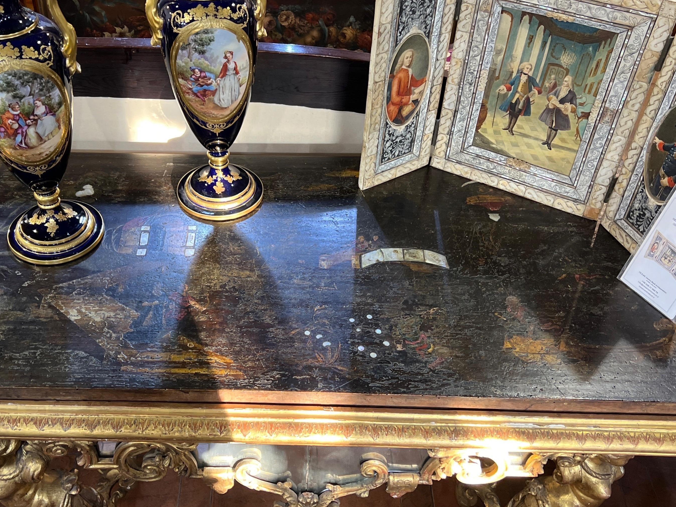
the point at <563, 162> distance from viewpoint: 114.6 cm
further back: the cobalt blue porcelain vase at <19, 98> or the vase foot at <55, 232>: the vase foot
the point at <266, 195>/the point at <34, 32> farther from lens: the point at <266, 195>
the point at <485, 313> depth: 105.0 cm
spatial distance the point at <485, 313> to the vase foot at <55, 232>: 55.4 cm
